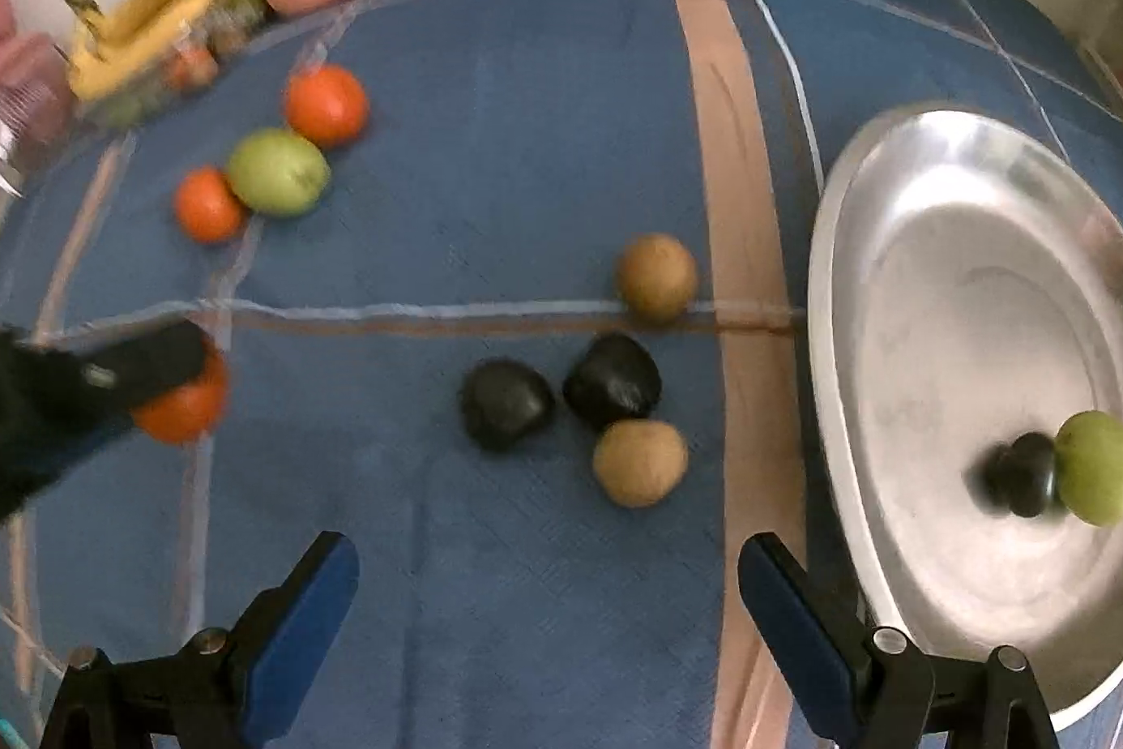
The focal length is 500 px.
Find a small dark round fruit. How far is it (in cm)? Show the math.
Position in the image: (617, 382)
Endpoints: (586, 421), (644, 349)
Size in pixels = sqrt((644 - 586)^2 + (421 - 349)^2) = 92 px
Real size: about 2.6 cm
Distance = focal length * real size / size in pixels = 500 * 2.6 / 92 = 14.1 cm
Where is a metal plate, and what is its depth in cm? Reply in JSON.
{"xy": [954, 331], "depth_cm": 13.2}
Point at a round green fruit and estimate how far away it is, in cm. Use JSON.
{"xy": [279, 173], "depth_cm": 16.1}
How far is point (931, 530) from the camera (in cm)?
11.9
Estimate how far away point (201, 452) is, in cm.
16.4
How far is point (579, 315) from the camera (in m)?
0.153
